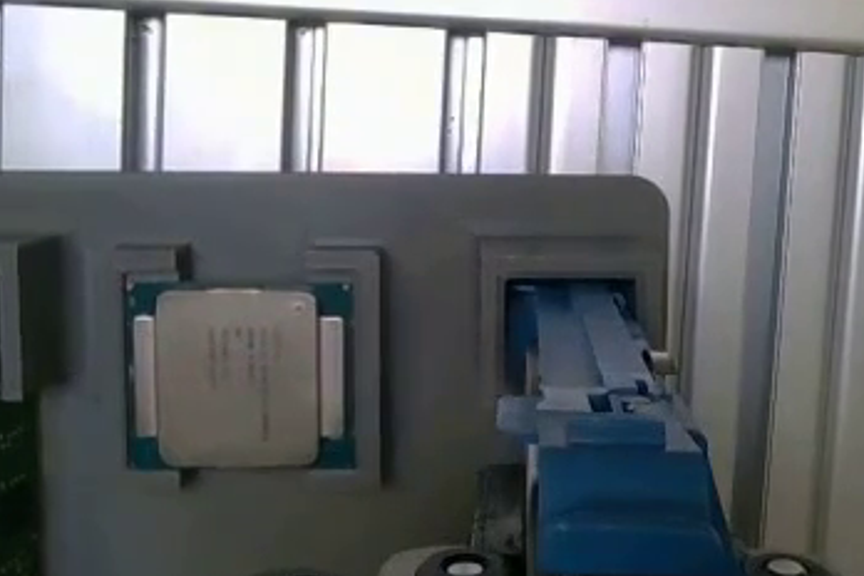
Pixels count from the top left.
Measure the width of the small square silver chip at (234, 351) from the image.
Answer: approx. 3.7 cm
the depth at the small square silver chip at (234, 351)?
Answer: approx. 22.5 cm
